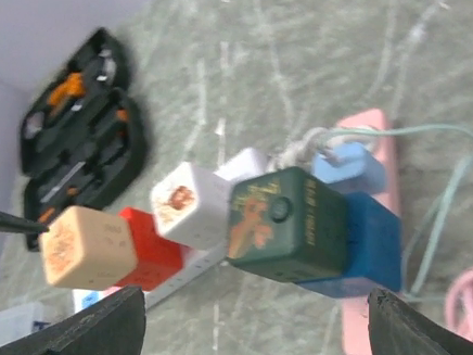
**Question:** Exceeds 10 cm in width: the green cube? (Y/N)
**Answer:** N

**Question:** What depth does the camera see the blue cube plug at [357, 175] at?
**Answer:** 34.1 cm

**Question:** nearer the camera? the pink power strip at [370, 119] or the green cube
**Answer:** the green cube

